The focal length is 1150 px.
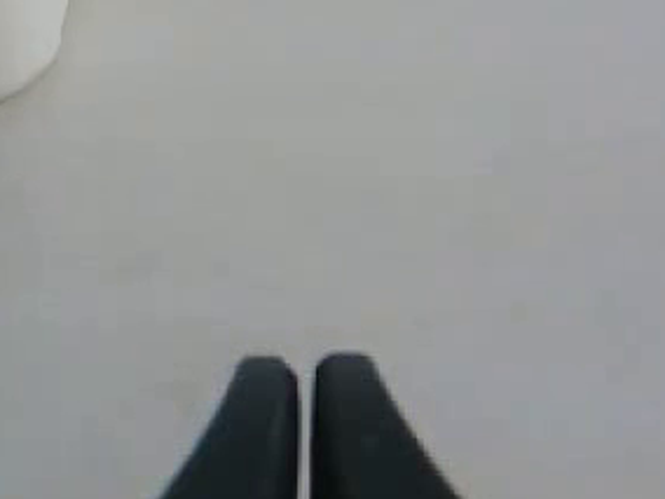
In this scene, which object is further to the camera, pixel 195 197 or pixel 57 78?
pixel 57 78

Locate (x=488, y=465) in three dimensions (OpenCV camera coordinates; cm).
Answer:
(4.3, 6.0, 33.2)

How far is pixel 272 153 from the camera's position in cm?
44.2

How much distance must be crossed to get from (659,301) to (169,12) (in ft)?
0.863

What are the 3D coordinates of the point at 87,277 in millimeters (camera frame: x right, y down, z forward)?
(-82, 9, 391)

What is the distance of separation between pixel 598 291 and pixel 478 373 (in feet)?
0.181

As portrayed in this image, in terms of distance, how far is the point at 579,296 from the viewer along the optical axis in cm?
38.1

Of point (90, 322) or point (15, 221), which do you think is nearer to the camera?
point (90, 322)

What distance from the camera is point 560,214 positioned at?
41.2cm

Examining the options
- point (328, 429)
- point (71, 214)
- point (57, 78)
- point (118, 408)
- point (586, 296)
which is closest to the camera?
point (328, 429)

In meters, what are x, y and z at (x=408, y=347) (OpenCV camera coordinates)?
(0.024, 0.030, 0.366)

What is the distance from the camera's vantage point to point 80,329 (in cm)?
37.4

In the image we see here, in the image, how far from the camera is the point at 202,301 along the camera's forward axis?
38.2cm

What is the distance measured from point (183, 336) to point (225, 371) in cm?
2.1

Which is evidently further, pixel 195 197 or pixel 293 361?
pixel 195 197

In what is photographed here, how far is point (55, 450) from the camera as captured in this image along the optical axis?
338mm

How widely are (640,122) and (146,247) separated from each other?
198mm

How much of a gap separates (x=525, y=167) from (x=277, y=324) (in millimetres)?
121

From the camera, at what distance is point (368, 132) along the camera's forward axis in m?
0.451

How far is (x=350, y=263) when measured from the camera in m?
0.394

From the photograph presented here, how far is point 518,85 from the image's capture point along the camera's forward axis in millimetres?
473

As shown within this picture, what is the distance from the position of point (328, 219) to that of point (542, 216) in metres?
0.076

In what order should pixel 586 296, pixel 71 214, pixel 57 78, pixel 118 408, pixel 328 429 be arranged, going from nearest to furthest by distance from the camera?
pixel 328 429 < pixel 118 408 < pixel 586 296 < pixel 71 214 < pixel 57 78
